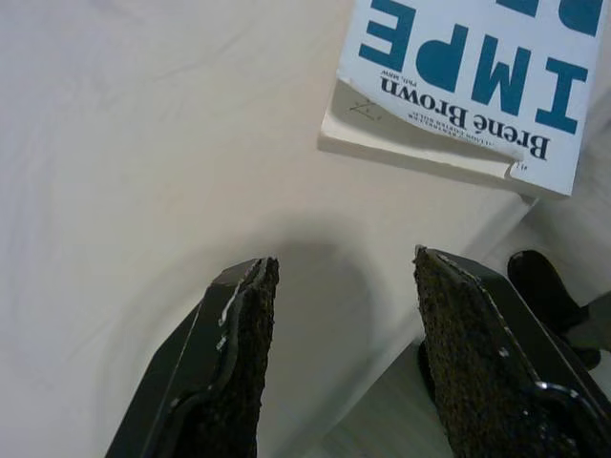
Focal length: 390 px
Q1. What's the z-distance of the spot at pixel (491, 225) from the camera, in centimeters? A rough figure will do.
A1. 21 cm

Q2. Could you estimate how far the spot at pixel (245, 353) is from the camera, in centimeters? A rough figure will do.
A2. 7 cm

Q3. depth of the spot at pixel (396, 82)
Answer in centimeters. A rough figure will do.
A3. 20 cm

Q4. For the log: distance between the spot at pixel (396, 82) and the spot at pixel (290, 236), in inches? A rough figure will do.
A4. 4 in

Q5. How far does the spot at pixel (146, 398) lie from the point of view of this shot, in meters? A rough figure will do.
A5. 0.06 m

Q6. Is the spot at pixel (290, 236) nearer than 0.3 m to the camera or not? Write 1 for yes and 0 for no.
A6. 1

